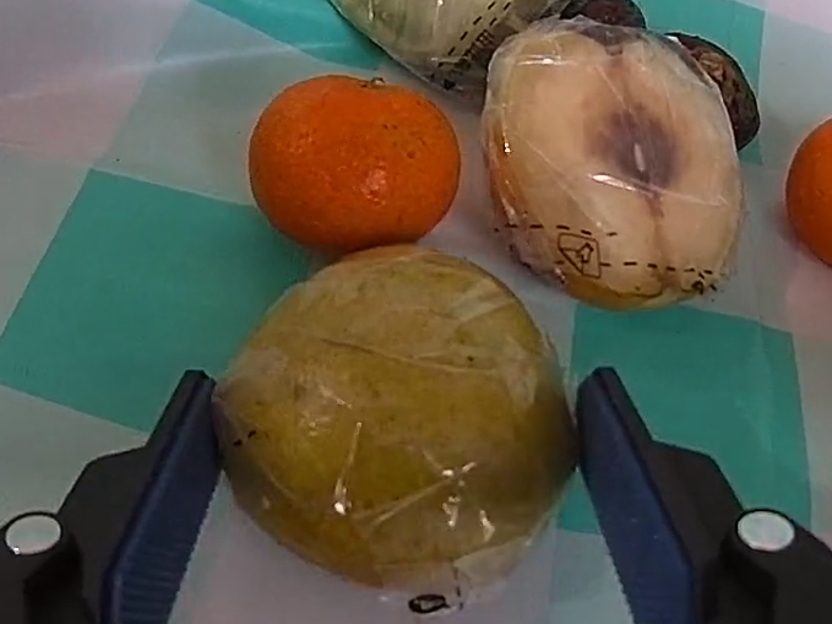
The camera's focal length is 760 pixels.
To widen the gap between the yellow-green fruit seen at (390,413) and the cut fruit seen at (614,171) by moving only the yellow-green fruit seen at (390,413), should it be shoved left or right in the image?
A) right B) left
B) left

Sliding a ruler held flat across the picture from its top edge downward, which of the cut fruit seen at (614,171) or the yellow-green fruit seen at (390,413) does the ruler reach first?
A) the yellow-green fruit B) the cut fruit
B) the cut fruit

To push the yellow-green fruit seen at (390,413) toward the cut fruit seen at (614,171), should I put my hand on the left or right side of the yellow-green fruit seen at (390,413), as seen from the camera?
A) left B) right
A) left

